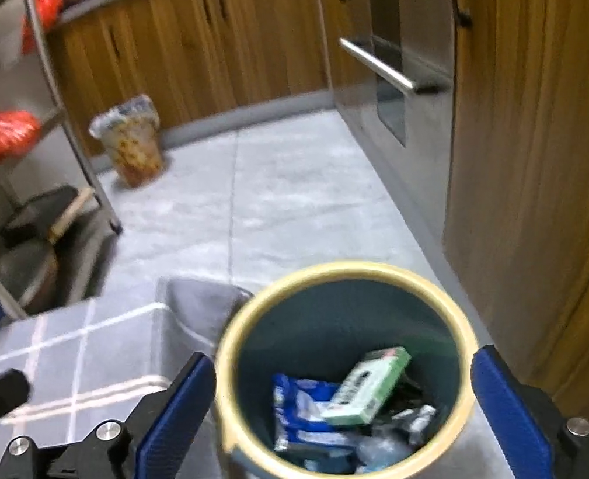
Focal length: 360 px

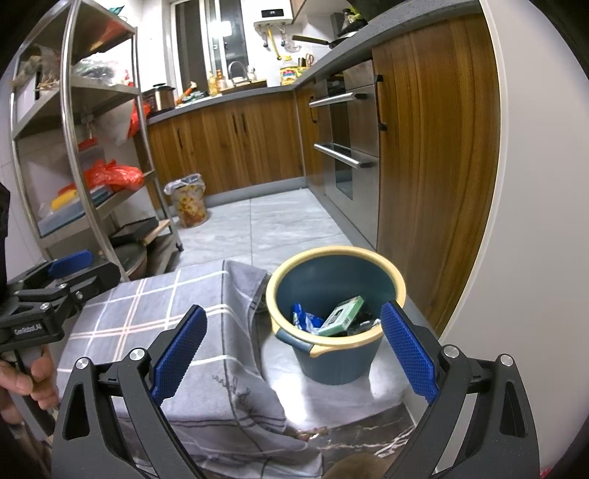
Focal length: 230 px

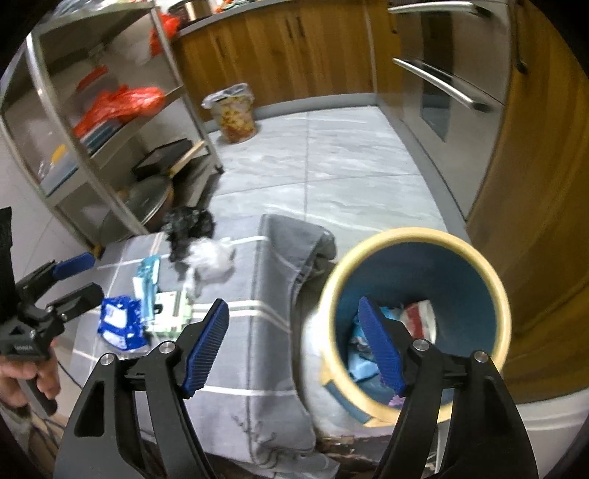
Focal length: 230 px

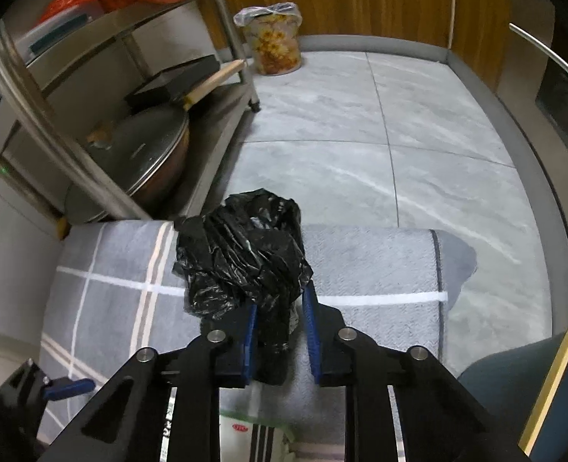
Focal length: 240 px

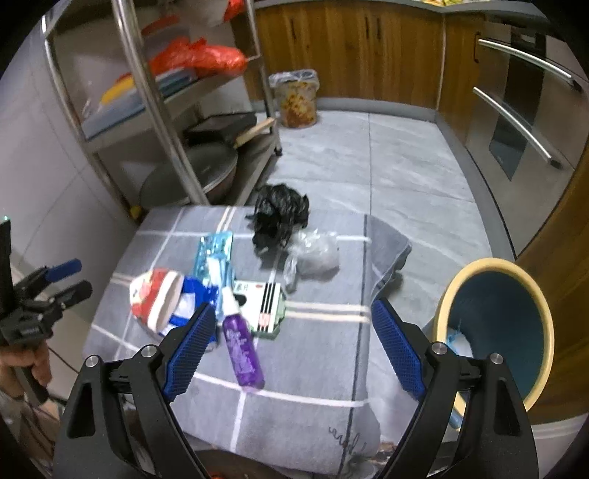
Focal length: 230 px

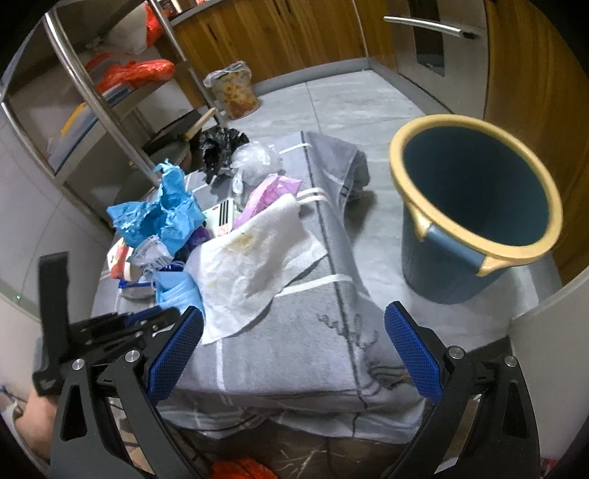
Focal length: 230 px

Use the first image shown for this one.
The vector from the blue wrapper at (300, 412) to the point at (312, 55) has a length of 138 cm.
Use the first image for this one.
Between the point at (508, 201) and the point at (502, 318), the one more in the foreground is the point at (508, 201).
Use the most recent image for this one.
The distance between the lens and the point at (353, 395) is 18 cm.
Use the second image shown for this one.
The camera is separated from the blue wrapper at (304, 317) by 47 cm.
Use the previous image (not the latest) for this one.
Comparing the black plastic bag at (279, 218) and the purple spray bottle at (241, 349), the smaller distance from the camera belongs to the purple spray bottle.
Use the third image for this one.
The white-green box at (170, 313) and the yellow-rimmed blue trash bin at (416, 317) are 45 cm apart.
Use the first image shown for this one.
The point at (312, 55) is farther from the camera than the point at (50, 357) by 92 cm.
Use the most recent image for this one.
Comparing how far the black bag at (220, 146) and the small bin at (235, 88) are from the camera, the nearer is the black bag.
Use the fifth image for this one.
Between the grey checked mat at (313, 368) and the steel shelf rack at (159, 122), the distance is 46 cm.
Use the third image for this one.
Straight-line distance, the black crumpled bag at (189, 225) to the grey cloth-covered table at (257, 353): 23 cm.
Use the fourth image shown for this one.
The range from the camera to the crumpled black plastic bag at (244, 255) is 11 cm.
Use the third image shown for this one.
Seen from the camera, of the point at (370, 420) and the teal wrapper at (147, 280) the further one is the teal wrapper at (147, 280).
